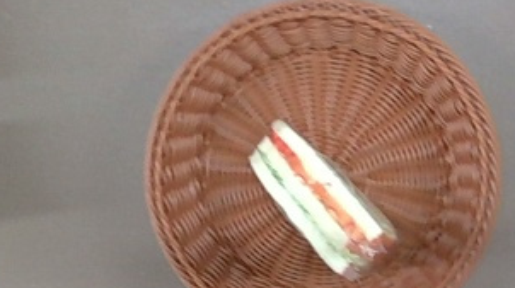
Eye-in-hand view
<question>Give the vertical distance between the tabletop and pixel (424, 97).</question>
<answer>It's 0.018 metres up.</answer>
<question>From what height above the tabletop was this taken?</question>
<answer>The camera is at 0.601 metres.</answer>
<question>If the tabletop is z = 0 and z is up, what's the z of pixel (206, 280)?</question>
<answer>Its height is 0.046 metres.</answer>
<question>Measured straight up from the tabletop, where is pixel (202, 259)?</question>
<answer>It's 0.037 metres up.</answer>
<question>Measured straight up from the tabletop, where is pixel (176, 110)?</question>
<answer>Its height is 0.052 metres.</answer>
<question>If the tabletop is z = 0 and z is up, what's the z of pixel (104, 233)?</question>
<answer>It's 0.000 metres up.</answer>
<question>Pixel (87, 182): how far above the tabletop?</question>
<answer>It's 0.000 metres up.</answer>
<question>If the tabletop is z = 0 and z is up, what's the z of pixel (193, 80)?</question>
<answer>Its height is 0.051 metres.</answer>
